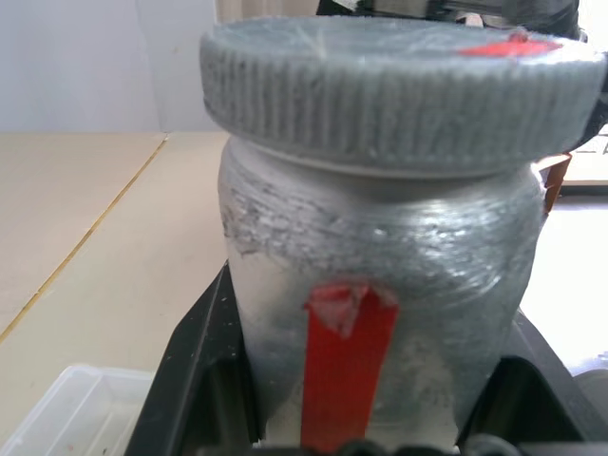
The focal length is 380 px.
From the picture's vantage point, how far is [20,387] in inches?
8.44

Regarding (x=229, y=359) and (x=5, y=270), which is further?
(x=5, y=270)

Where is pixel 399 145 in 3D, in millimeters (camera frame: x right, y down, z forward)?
(12, -11, 48)

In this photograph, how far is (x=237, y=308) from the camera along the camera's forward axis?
6.8 centimetres

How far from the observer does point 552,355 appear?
0.06 meters

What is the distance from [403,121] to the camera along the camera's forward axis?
0.154 ft

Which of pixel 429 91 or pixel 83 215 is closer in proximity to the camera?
pixel 429 91

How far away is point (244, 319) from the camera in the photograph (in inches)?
2.37

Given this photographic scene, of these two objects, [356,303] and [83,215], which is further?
[83,215]

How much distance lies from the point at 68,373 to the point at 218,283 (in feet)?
0.57

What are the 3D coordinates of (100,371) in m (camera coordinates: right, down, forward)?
(-0.110, 0.078, 0.201)

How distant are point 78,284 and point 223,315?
0.28 meters

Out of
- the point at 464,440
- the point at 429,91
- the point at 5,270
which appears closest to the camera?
the point at 429,91

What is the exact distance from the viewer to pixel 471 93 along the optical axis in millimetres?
45

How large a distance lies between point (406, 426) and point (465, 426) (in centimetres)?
1.3

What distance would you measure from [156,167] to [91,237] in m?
0.15

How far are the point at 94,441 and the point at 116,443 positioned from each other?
1.2 cm

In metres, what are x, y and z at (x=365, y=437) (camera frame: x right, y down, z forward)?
(0.010, 0.035, 0.061)

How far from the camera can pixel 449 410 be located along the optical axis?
0.200 feet

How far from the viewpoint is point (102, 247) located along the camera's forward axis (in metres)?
0.34

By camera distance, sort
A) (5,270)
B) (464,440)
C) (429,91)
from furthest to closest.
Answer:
(5,270)
(464,440)
(429,91)

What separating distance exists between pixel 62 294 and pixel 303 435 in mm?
294

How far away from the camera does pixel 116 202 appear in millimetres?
403
